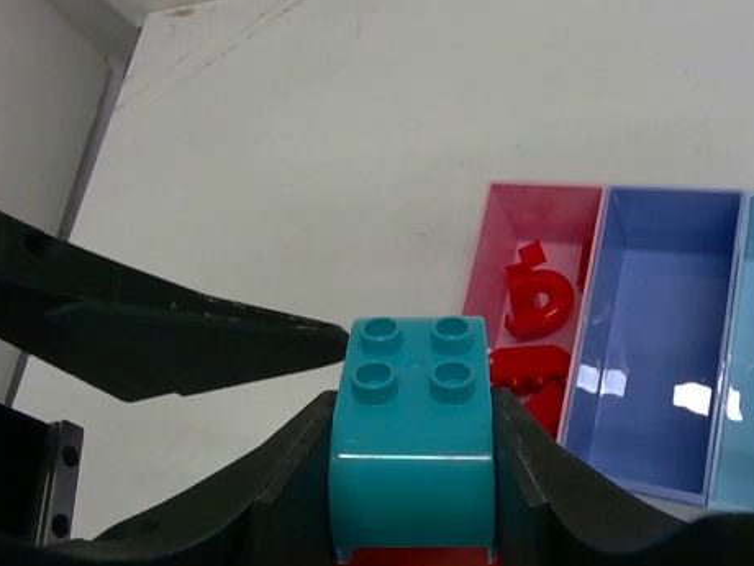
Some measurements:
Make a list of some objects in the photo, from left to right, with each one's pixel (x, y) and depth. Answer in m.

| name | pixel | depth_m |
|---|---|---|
| red plastic toy | [522, 369] | 0.398 |
| red plastic toy | [531, 256] | 0.449 |
| red plastic toy | [541, 301] | 0.438 |
| pink plastic bin | [563, 219] | 0.419 |
| blue plastic bin | [641, 407] | 0.396 |

